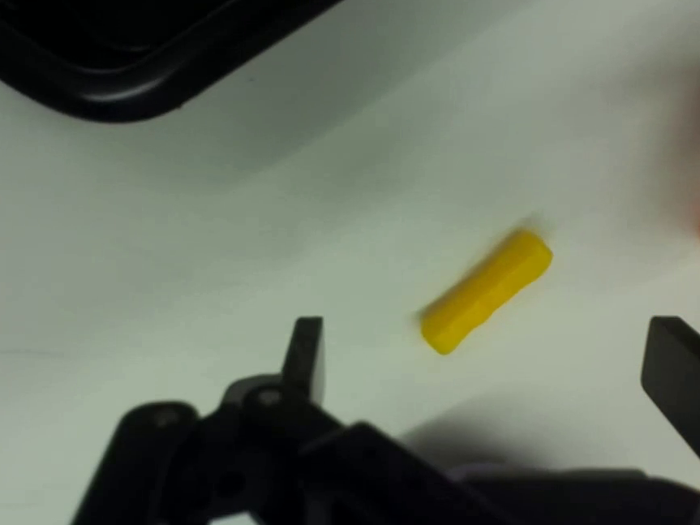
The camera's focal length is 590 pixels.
Range to pixel (659, 485)?
=> 9.2 cm
Need depth of pixel (137, 462) from the camera.
=> 9.8 cm
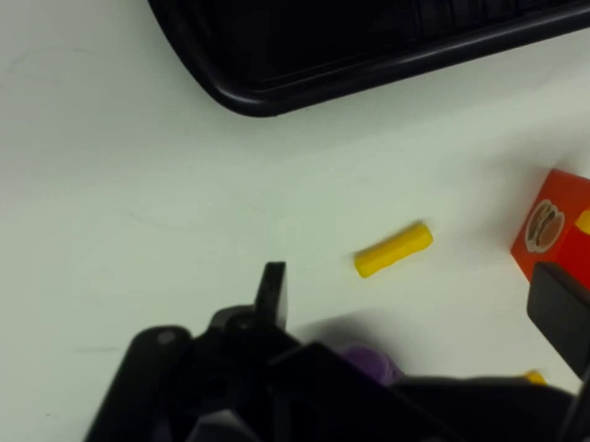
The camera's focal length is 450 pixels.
Range to pixel (142, 375)?
=> 9.7 cm
Need depth of pixel (91, 261) from the camera.
=> 30.9 cm
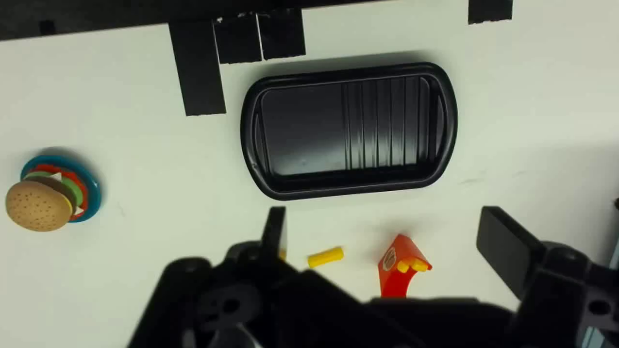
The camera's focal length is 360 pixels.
Range to pixel (573, 136)?
=> 46.5 cm
Need depth of pixel (25, 322) from the camera.
=> 55.8 cm
